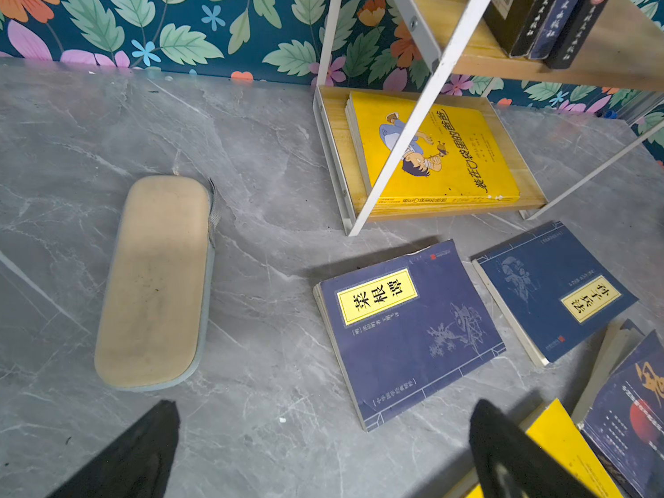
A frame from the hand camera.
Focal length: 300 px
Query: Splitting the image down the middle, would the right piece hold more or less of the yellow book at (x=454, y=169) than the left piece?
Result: more
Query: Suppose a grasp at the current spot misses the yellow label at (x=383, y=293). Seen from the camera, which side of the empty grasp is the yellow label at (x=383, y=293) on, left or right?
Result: right
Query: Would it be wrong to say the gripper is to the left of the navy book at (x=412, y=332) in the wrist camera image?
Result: no
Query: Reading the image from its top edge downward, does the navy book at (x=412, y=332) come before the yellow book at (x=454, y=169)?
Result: no
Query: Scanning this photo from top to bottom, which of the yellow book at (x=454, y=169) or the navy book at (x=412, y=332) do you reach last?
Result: the navy book
